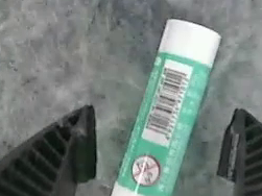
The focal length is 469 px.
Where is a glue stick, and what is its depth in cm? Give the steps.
Location: (160, 99)
Endpoints: (131, 133), (185, 150)
Span in pixels = sqrt((185 - 131)^2 + (150 - 133)^2) = 57 px
Actual span: about 1.9 cm
Depth = focal length * actual span / span in pixels = 469 * 1.9 / 57 = 15.6 cm
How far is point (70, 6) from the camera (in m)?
0.172
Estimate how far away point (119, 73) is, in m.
0.171
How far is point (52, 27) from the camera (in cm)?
17.1
